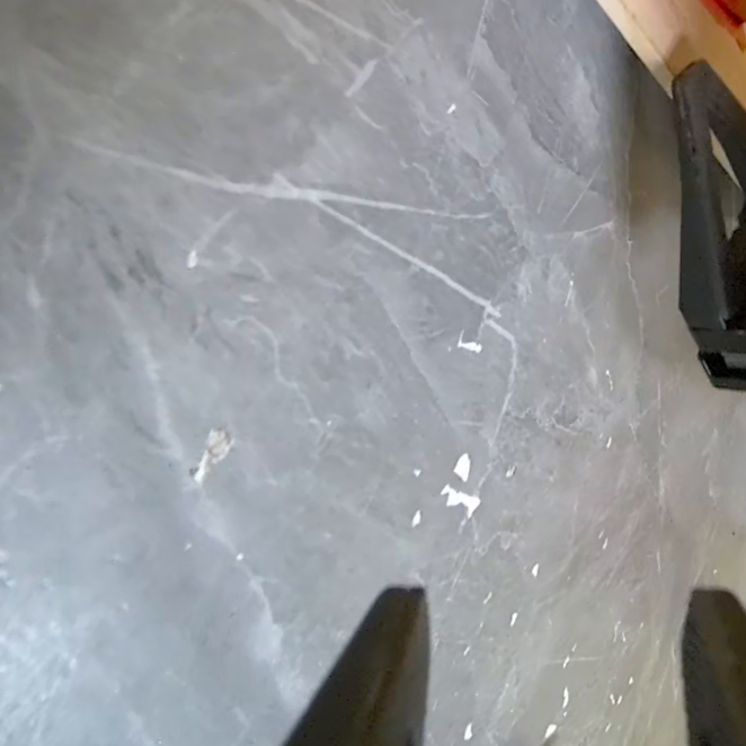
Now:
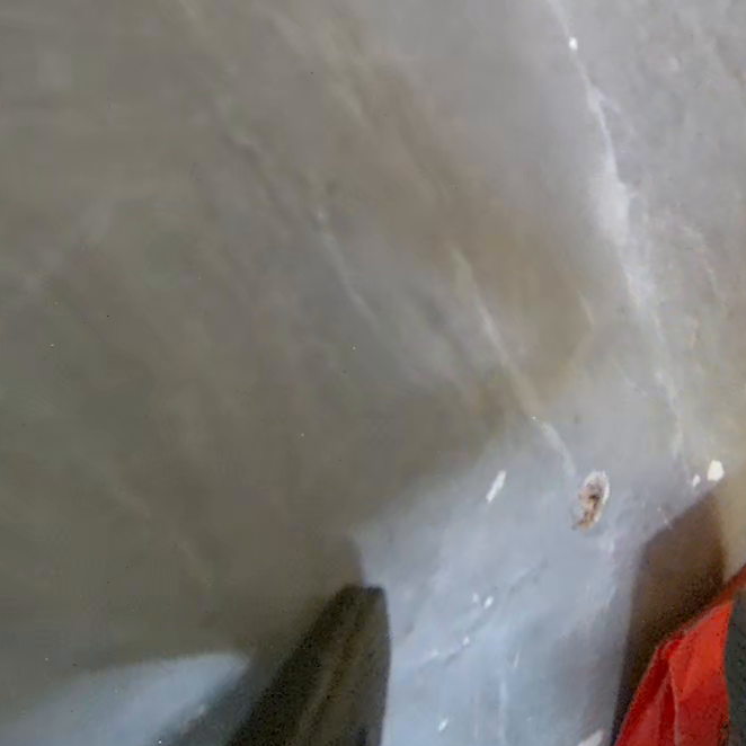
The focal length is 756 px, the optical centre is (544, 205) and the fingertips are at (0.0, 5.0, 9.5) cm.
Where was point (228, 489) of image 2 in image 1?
out of view
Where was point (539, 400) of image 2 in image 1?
out of view
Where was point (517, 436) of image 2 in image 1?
out of view
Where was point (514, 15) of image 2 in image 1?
[193, 559]
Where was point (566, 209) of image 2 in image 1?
[226, 656]
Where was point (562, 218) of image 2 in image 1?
[223, 663]
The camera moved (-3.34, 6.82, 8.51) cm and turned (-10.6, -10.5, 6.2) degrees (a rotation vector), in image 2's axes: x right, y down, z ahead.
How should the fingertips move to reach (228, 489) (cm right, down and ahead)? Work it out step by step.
Same point in image 1: out of view, so can't triangulate
Depth ≈ 8.1 cm
Right of the camera = (x − centre x) × depth ÷ focal length = (228 − 544) × 8.1 ÷ 756 = -3.4 cm
Down from the camera = (y − centre y) × depth ÷ focal length = (489 − 205) × 8.1 ÷ 756 = 3.0 cm
Offset = (right, down, depth) − fingertips = (-3.4, 3.0, 8.1) − (0.0, 5.0, 9.5) = (-3.4, -2.0, -1.4) cm
Between the fingers? no
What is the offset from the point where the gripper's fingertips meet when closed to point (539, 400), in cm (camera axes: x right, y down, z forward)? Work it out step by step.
Same point in image 1: out of view, so can't triangulate
Depth ≈ 12.0 cm
Right of the camera ≈ -0.1 cm
Down from the camera ≈ 2.9 cm
Offset = (right, down, depth) − fingertips = (-0.1, 2.9, 12.0) − (0.0, 5.0, 9.5) = (-0.1, -2.1, 2.5) cm
Between the fingers? no
